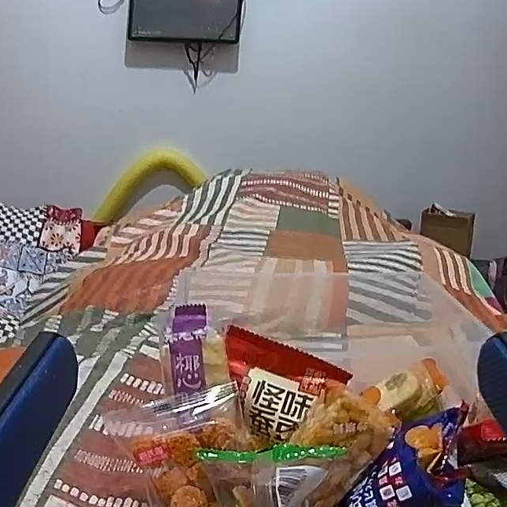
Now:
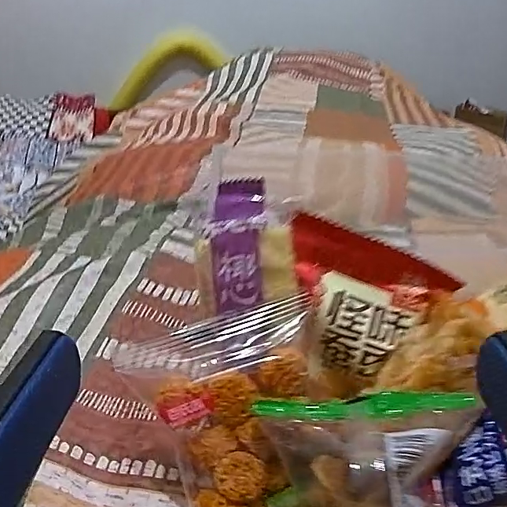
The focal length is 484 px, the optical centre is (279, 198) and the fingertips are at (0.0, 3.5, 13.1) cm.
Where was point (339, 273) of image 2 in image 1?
[261, 369]
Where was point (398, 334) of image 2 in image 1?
[304, 411]
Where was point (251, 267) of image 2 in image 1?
[197, 363]
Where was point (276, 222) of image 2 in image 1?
[214, 334]
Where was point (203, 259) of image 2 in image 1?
[165, 358]
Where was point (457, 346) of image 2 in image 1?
[339, 417]
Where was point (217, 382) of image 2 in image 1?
[173, 438]
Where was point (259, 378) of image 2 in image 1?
[201, 437]
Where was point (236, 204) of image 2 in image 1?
[187, 321]
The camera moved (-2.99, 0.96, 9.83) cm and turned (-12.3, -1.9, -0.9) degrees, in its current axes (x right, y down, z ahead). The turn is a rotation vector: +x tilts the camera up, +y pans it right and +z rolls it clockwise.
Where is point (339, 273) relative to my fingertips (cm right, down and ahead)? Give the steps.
In image 1: (261, 369)
Lens distortion: small
Without the rotation = (261, 369) rotated by (12.3, 1.9, 0.9) degrees = (276, 259)
Parallax in x = 276 - 339 = -63 px
Pixels from centre = 276 - 279 = -3 px
Depth = (focal length × move right - pixels from centre × move ahead) / parallax = (484 × (-2.99) - (-3) × 9.83) / (-63) = (-1447.16 - (-29.49)) / (-63) = -1417.67 / (-63) = 22.5 cm
Right of the camera = (x - centre x) × depth / focal length = (339 - 279) × 22.5 / 484 = 2.8 cm
Down from the camera = (y - centre y) × depth / focal length = (273 - 198) × 22.5 / 484 = 3.5 cm
From the fingertips = (right, down, depth) - fingertips = (2.8, 3.5, 22.5) - (0.0, 3.5, 13.1) = (2.8, 0.0, 9.4) cm
Between the fingers? no
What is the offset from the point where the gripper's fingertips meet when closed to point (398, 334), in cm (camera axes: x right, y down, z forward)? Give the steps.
In image 1: (304, 411)
Lens distortion: significant, but it mostly cancels in the depth
Without the rotation = (304, 411) rotated by (12.3, 1.9, 0.9) degrees = (316, 297)
Parallax in x = 316 - 398 = -82 px
Pixels from centre = 316 - 279 = 37 px
Depth = (focal length × move right - pixels from centre × move ahead) / parallax = (484 × (-2.99) - 37 × 9.83) / (-82) = (-1447.16 - 363.71) / (-82) = -1810.87 / (-82) = 22.1 cm
Right of the camera ≈ 5.7 cm
Down from the camera ≈ 6.5 cm
From the fingertips = (right, down, depth) - fingertips = (5.7, 6.5, 22.1) - (0.0, 3.5, 13.1) = (5.7, 3.0, 9.0) cm
Between the fingers? no
